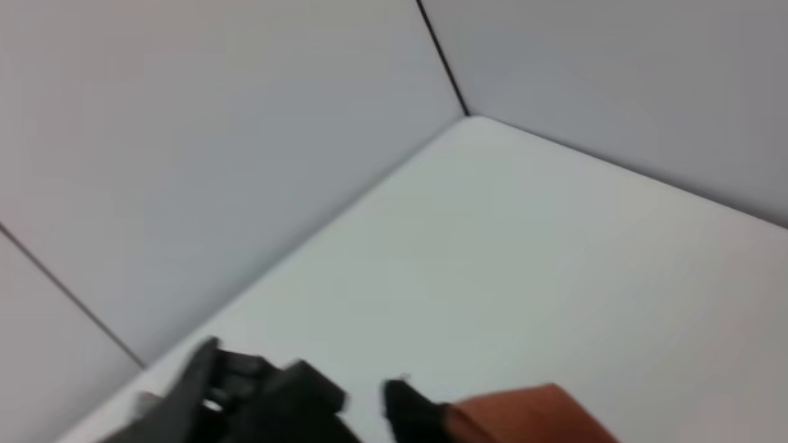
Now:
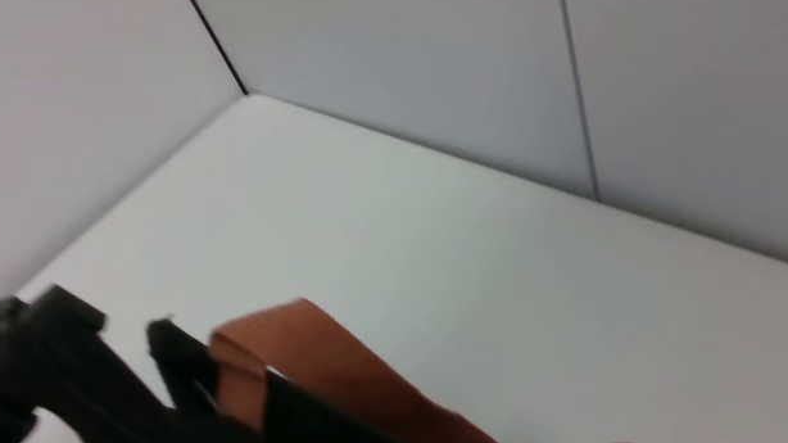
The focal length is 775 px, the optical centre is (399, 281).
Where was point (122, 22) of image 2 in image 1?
[361, 43]
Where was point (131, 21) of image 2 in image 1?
[369, 42]
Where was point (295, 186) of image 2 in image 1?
[512, 212]
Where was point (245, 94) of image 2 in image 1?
[467, 115]
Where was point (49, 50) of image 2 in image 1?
[293, 69]
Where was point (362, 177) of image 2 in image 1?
[584, 208]
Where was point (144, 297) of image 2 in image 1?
[356, 310]
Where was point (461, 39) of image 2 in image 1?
[718, 69]
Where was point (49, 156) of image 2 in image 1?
[283, 168]
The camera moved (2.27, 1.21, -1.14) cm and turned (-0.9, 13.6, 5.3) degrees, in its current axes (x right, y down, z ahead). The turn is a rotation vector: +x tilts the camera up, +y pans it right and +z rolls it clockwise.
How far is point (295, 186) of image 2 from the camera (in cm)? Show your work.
Match in image 1: (512, 212)
Lens distortion: small
With the camera's turn undone = (512, 212) rotated by (0.9, -13.6, -5.3) degrees = (320, 198)
Shift in x = 320 − 295 = 25 px
Pixels from centre = 320 − 399 = -79 px
Depth = (focal length × move right − pixels from centre × move ahead) ÷ shift = (775 × 2.27 − (-79) × (-1.14)) ÷ 25 = (1759.25 − 90.06) ÷ 25 = 1669.19 ÷ 25 = 66.8 cm
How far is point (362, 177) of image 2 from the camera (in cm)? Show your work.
Match in image 1: (584, 208)
Lens distortion: small
With the camera's turn undone = (584, 208) rotated by (0.9, -13.6, -5.3) degrees = (389, 190)
Shift in x = 389 − 362 = 27 px
Pixels from centre = 389 − 399 = -10 px
Depth = (focal length × move right − pixels from centre × move ahead) ÷ shift = (775 × 2.27 − (-10) × (-1.14)) ÷ 27 = (1759.25 − 11.4) ÷ 27 = 1747.85 ÷ 27 = 64.7 cm
